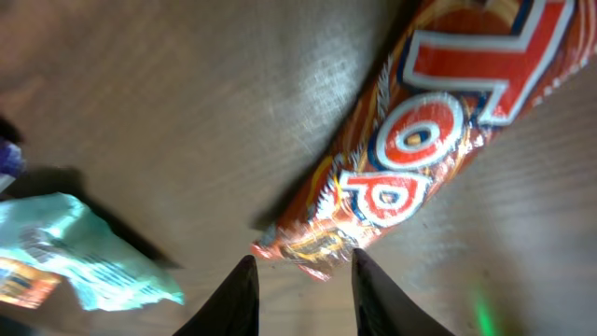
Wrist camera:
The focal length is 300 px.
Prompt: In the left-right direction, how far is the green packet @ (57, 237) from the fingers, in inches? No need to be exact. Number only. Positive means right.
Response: -5

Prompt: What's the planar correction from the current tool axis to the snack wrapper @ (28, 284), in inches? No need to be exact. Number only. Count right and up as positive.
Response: [-7, -3]

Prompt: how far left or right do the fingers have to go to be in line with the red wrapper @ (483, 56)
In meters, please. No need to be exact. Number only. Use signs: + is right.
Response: +0.04

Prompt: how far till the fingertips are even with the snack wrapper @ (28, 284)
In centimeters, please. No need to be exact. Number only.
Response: 8

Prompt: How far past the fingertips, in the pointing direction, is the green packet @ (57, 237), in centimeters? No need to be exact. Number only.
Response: 6

